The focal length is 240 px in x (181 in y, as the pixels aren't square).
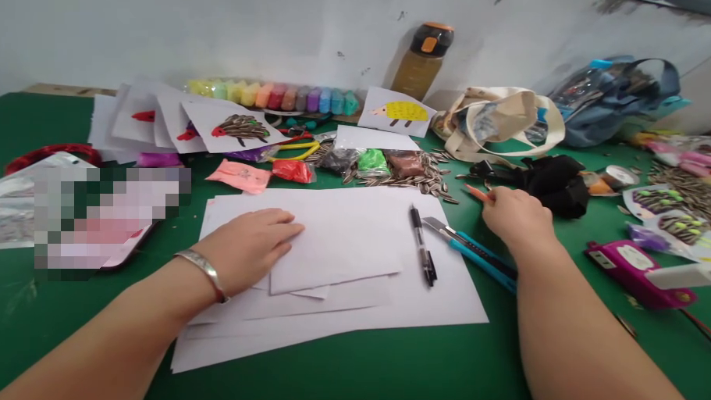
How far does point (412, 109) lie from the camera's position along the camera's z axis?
457 millimetres

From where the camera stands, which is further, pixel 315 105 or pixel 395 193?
pixel 315 105

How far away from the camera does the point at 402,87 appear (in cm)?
43.3

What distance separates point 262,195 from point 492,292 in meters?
0.328

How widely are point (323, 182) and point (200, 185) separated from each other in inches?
6.70

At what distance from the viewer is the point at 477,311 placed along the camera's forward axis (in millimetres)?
302

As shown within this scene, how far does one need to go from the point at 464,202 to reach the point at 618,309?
0.237 meters

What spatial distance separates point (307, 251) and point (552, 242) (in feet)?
0.914

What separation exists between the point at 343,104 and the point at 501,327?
49.4 cm

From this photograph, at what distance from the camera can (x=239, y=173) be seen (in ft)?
1.149

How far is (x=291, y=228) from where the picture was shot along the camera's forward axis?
0.278 m

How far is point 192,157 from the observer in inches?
14.26

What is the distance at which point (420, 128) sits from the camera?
485mm

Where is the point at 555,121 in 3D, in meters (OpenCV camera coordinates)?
(0.382, -0.198, 0.438)

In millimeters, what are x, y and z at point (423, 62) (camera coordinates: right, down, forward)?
(122, -321, 381)

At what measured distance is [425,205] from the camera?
0.380 m

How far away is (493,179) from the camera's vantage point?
44.1cm

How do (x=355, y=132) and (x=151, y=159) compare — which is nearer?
(x=151, y=159)

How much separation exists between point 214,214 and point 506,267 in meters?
0.379

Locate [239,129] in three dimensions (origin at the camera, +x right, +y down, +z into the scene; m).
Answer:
(-0.178, -0.143, 0.350)

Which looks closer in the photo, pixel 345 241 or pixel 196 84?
pixel 345 241
